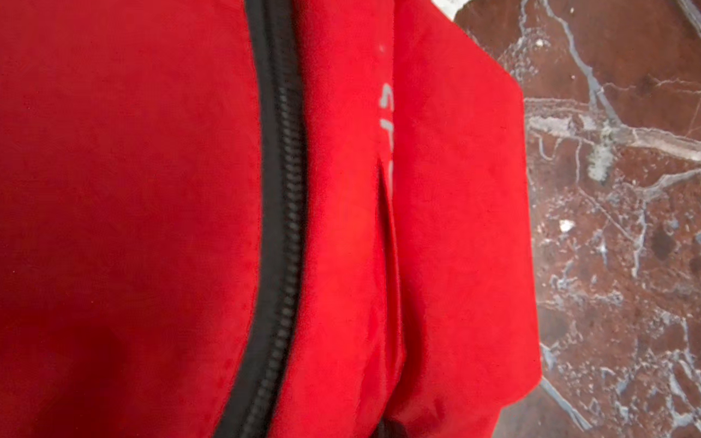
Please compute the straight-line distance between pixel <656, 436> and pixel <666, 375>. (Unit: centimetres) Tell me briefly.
About 1.8 cm apart.
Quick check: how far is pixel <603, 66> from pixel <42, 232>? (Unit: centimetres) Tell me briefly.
Somewhere around 17.1 cm.
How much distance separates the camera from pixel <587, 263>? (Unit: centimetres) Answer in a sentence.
That's 11.2 cm.
